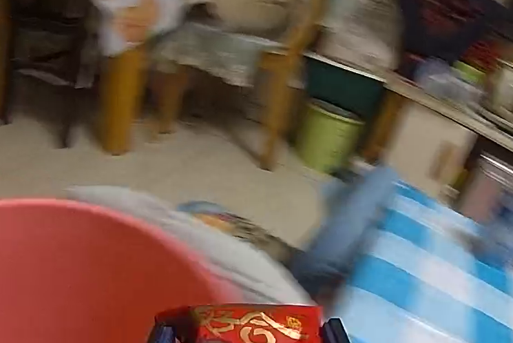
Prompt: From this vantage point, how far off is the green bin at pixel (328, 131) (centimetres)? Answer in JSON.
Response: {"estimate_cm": 152.6}

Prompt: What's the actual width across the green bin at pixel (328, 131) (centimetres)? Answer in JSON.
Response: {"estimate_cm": 21.9}

